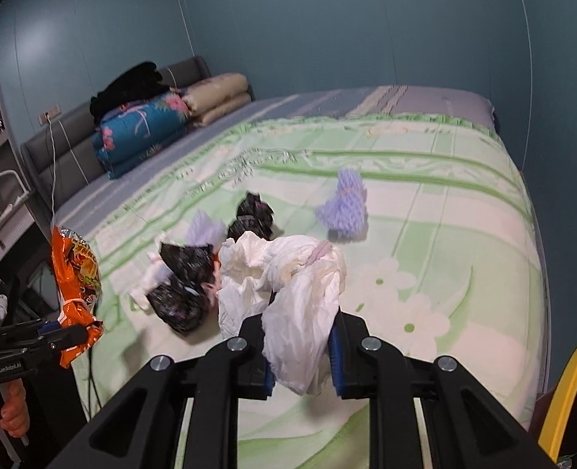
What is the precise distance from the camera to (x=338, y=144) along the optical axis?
1.816 ft

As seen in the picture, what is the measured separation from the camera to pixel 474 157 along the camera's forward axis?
1.151 ft

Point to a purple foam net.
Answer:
(345,210)

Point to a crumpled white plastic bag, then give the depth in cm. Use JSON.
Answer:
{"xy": [288, 289], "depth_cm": 9.9}

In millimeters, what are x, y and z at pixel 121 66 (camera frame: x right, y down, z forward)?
(-1458, -1416, 1446)

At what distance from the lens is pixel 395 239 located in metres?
0.283

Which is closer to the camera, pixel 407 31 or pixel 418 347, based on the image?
pixel 418 347

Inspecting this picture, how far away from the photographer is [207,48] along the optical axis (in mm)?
1805

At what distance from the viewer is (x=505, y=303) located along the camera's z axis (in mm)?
166

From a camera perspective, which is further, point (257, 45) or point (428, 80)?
point (257, 45)

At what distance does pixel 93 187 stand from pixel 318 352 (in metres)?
1.838

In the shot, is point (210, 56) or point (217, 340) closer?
point (217, 340)

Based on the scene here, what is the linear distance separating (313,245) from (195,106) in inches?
68.41

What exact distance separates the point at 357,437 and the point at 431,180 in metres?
0.351

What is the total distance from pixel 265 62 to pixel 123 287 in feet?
6.317

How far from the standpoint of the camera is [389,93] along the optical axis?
42.83 inches

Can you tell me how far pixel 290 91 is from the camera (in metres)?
1.726

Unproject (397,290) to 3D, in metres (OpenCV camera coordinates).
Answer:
(0.106, 0.055, 0.227)

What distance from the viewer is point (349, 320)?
0.094 m
